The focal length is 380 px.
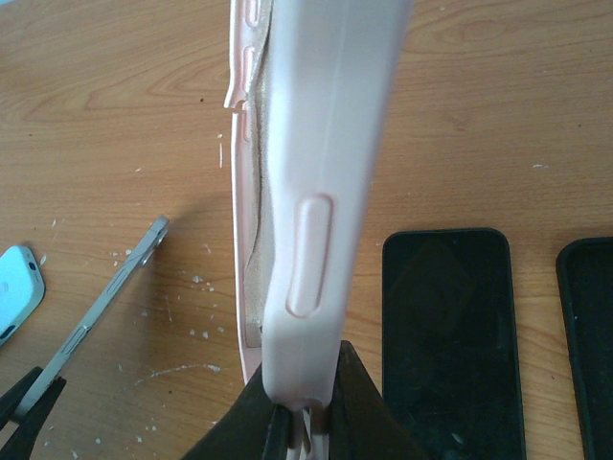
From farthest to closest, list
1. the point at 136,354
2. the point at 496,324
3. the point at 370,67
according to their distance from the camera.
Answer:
the point at 136,354 > the point at 496,324 > the point at 370,67

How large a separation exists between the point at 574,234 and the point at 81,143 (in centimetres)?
44.4

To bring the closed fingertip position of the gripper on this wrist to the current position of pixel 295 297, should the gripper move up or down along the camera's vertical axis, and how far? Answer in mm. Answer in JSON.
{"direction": "up", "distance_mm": 22}

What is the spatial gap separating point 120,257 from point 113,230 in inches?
1.17

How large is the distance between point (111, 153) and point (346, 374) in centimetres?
37.7

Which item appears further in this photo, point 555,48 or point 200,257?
point 200,257

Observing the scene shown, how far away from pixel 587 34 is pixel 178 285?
1.085 ft

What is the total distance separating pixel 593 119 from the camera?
218mm

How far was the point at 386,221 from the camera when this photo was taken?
249 mm

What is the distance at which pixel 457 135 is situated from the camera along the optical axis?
0.25 meters

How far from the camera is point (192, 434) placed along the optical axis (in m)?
0.26

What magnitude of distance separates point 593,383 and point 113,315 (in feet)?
1.09

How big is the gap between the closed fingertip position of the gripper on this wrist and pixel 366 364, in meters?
0.15

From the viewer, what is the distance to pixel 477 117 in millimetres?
244

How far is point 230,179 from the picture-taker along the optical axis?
308 millimetres

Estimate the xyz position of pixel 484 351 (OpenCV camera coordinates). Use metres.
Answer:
(0.096, 0.066, 0.200)

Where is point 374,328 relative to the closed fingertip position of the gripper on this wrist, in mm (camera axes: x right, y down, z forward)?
(41, 30, 138)

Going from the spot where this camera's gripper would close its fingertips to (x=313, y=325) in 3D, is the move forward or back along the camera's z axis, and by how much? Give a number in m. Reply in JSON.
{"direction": "back", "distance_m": 0.035}

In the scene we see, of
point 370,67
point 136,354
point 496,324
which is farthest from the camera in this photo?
point 136,354

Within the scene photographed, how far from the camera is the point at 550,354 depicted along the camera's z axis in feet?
0.64

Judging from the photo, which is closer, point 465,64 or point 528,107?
point 528,107

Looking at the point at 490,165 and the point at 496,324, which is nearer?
the point at 496,324

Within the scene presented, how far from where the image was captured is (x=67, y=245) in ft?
1.19

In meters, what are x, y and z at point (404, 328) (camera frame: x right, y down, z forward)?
(0.058, 0.059, 0.219)

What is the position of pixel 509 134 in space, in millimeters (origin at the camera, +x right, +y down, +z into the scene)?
(128, -59, 234)

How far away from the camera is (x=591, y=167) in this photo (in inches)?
8.33

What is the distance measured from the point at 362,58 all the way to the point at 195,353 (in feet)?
0.89
